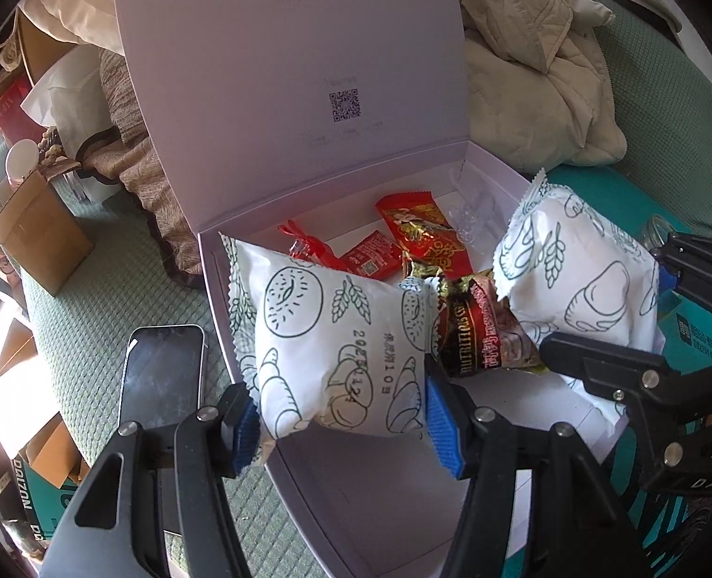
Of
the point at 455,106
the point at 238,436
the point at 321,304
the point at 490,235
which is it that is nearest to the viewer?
the point at 238,436

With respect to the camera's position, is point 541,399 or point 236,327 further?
point 541,399

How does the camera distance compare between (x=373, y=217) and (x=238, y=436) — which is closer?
(x=238, y=436)

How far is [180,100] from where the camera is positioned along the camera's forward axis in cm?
10.2

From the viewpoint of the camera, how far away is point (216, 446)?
0.216ft

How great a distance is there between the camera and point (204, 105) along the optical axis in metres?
0.11

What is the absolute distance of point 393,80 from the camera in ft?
0.48

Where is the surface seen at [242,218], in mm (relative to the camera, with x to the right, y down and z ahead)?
(-69, -42, 161)

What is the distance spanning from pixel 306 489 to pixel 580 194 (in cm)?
39.4

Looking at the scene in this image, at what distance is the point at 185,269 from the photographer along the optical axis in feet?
0.64

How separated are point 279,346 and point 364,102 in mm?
150

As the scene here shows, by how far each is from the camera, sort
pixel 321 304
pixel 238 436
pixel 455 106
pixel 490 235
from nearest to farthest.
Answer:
pixel 238 436
pixel 321 304
pixel 455 106
pixel 490 235

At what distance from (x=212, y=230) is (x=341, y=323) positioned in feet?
0.37

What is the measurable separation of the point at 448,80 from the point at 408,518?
0.28 meters

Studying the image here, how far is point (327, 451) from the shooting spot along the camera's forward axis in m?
0.14

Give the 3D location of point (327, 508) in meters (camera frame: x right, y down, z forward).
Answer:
(-0.014, 0.115, 0.118)

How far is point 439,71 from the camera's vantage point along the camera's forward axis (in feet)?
0.51

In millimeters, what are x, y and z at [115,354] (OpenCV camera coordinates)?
(-185, 52, 160)

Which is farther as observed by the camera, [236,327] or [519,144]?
[519,144]

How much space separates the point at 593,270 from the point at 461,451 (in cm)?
6.9

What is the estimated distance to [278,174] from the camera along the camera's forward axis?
0.513ft

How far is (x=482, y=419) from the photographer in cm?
7.4

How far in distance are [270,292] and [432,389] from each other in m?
0.06
